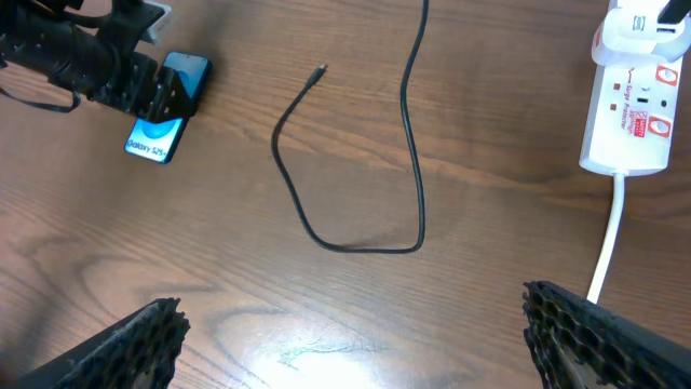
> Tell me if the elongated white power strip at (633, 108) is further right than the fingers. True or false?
True
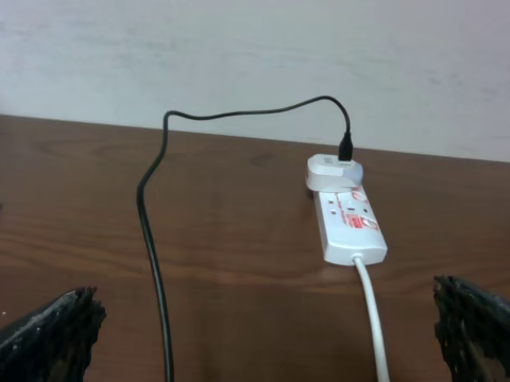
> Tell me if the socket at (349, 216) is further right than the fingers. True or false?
True
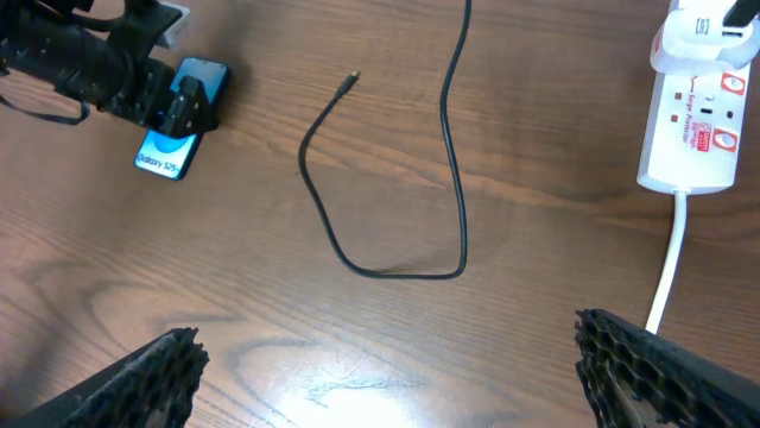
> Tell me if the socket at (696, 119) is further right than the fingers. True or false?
True
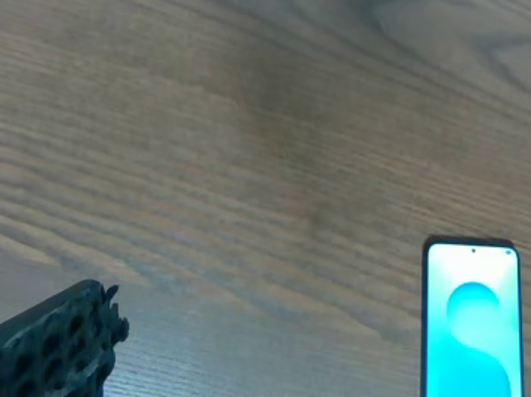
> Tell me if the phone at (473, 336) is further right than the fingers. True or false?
True
